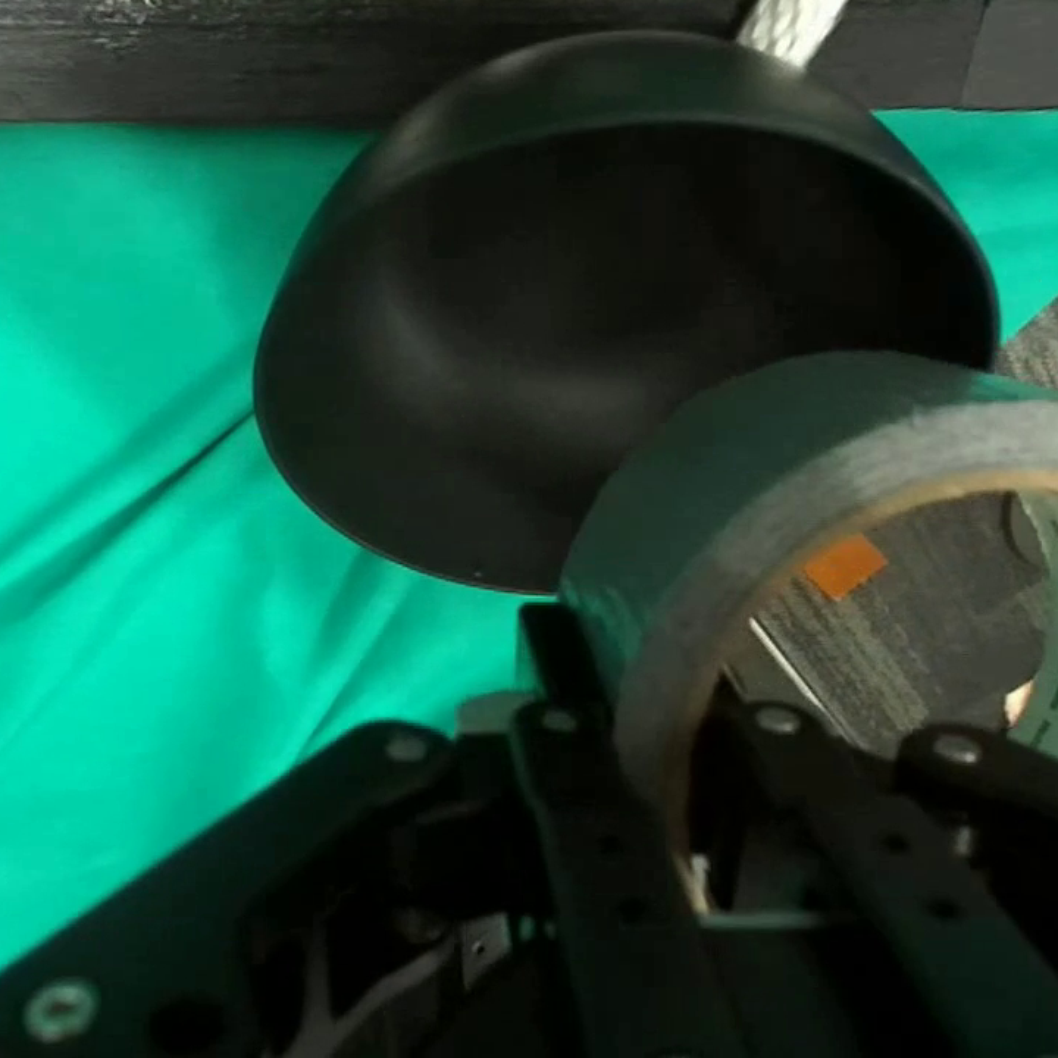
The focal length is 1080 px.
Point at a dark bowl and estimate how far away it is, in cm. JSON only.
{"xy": [638, 222], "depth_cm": 26.7}
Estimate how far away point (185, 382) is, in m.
0.306
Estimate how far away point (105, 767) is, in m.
0.369
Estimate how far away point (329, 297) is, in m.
0.250
